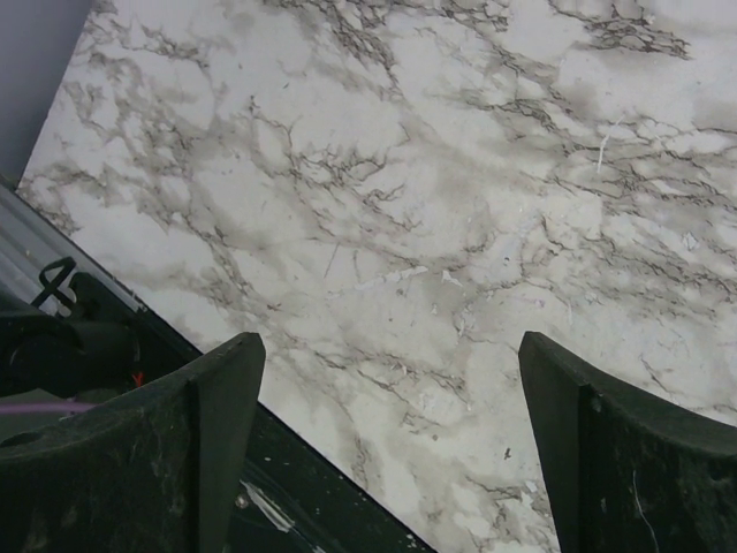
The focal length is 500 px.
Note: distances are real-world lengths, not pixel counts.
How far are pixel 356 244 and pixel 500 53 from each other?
0.581 ft

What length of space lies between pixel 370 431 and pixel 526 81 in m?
0.28

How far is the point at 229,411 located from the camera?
0.12 meters

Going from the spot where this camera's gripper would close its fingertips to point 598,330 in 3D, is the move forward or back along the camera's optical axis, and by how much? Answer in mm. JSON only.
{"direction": "forward", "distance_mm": 167}

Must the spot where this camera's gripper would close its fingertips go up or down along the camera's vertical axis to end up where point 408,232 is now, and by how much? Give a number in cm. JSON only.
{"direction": "up", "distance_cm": 5.3}

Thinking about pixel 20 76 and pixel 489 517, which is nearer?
pixel 489 517

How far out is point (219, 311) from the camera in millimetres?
457

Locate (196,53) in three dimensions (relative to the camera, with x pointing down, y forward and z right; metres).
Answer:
(-0.209, 0.482, -0.160)

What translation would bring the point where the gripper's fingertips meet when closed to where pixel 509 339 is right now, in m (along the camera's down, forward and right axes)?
(0.024, 0.193, 0.093)

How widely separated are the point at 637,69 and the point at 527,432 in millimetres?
253

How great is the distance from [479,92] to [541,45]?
0.172 feet

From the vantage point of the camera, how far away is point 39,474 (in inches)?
2.46

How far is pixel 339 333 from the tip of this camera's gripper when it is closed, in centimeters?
25.6

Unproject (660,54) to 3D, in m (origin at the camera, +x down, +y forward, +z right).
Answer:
(-0.144, 0.306, 0.189)

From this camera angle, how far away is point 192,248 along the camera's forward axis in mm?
473

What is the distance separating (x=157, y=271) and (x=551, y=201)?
14.34 inches

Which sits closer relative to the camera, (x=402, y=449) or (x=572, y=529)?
(x=572, y=529)

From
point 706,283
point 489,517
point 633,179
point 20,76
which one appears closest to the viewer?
point 706,283

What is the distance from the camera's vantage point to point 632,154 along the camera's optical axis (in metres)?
0.31

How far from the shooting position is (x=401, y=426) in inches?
14.77

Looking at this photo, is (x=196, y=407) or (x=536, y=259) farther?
(x=536, y=259)

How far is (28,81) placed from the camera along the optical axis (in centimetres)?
58.1

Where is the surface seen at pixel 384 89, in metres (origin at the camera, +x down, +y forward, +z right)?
(-0.147, 0.393, 0.013)

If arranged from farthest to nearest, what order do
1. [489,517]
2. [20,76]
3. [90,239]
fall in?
[20,76] > [90,239] > [489,517]

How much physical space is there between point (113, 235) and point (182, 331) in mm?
131

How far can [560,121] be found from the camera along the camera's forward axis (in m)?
0.33

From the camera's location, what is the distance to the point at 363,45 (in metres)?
0.40
